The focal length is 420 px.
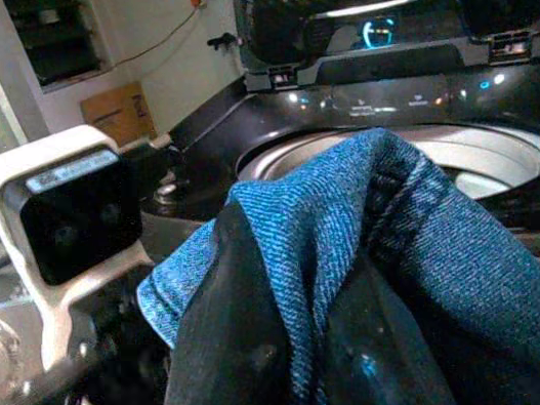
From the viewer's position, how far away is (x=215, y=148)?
63.4 cm

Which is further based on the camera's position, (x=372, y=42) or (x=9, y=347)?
(x=372, y=42)

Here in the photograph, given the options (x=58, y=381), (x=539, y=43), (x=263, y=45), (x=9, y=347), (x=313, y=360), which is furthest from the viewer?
(x=263, y=45)

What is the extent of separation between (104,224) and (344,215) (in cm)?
10.4

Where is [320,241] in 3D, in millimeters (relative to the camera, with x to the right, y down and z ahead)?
(8, 7, 72)

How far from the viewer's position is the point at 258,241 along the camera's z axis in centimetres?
7.0

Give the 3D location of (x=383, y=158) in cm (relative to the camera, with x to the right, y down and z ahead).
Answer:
(2.5, -1.0, 9.4)

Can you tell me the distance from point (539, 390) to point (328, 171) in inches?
2.42

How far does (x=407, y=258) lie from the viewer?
0.09 metres

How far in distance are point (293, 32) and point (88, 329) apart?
2.045 ft

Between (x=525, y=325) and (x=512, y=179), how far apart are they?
1.930 ft

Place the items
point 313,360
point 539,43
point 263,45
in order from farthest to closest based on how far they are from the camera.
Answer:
point 263,45 > point 539,43 > point 313,360

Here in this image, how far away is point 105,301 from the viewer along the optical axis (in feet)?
0.47

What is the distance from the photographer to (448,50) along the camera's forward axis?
58.2cm

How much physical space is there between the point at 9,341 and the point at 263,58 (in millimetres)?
604

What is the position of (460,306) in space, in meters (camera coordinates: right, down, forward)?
(0.039, 0.021, 0.086)

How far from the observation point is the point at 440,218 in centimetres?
8.8

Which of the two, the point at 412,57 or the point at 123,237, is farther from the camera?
the point at 412,57

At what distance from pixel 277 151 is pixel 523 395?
0.65 m

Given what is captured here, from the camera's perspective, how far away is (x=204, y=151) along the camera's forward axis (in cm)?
61.3

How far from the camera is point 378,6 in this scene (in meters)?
0.60

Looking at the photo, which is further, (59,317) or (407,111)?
(407,111)

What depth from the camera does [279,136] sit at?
719 millimetres
